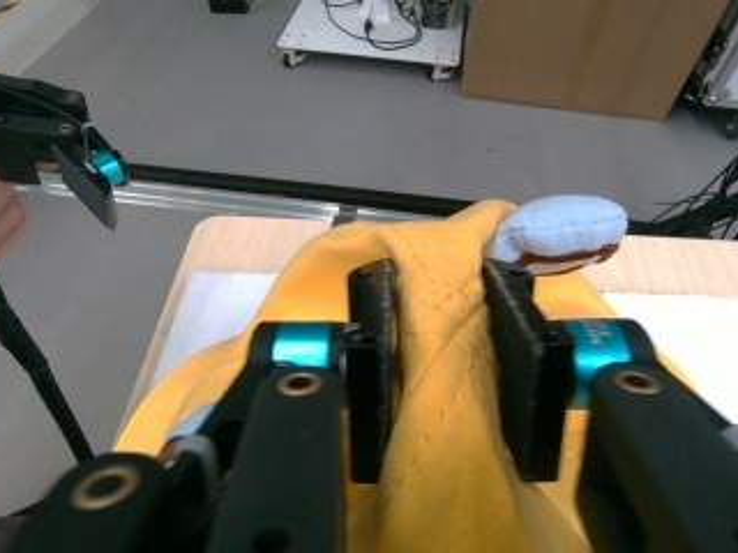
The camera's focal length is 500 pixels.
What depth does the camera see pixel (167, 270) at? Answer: Approx. 1.34 m.
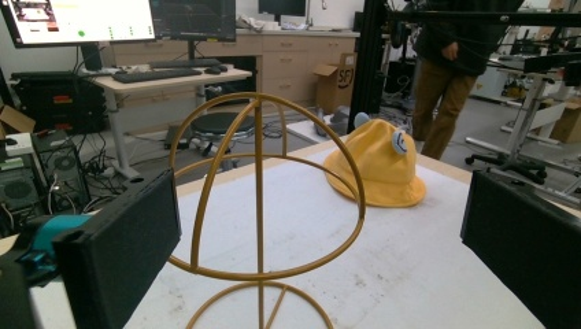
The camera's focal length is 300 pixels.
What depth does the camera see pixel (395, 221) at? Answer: Approx. 0.51 m.
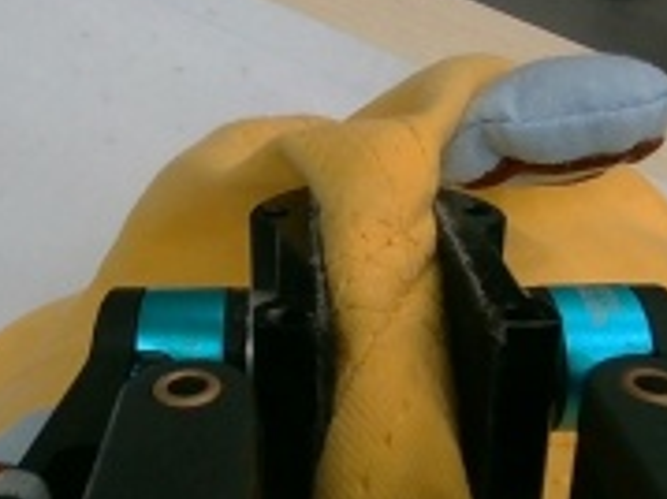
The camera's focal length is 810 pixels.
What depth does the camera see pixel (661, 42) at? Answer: Approx. 1.35 m.
